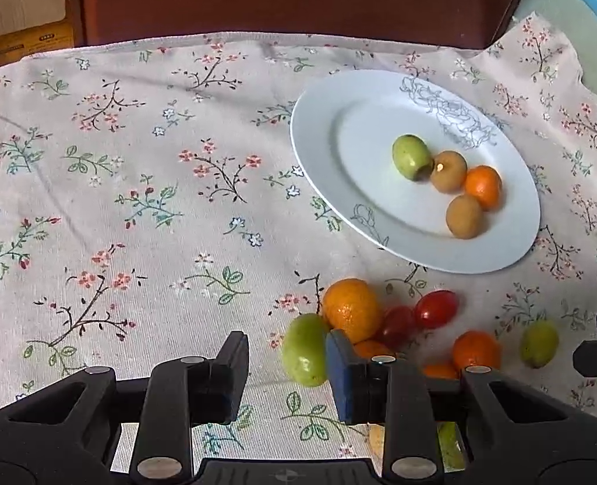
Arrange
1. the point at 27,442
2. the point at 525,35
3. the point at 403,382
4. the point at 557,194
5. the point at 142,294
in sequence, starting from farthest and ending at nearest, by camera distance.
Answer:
the point at 525,35 > the point at 557,194 > the point at 142,294 > the point at 403,382 > the point at 27,442

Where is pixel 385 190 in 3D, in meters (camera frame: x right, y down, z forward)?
(0.059, -0.036, 0.292)

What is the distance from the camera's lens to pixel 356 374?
0.358 ft

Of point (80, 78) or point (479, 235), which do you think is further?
point (80, 78)

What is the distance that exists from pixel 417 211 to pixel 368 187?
37mm

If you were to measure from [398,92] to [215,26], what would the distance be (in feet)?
0.555

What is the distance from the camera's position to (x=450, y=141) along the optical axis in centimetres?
34.2

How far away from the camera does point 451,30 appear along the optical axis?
40.9 cm

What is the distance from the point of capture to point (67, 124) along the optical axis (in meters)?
0.277

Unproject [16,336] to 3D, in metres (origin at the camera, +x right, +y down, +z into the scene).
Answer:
(-0.146, 0.049, 0.187)

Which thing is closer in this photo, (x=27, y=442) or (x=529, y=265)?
(x=27, y=442)

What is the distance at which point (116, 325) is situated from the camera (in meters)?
0.206

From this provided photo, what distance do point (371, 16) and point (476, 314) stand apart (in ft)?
0.949

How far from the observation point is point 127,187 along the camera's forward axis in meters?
0.257

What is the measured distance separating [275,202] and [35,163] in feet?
0.547

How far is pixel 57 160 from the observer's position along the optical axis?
0.844 ft

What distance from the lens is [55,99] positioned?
288mm

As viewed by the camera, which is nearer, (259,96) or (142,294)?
(142,294)

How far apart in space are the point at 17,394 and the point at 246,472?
17.5 cm

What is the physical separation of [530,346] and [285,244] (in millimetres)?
163

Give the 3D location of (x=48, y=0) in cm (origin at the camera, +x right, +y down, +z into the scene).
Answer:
(-26.0, -25.3, 34.7)

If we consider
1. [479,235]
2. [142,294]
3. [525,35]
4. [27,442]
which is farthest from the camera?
[525,35]

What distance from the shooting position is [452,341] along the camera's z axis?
0.782 feet
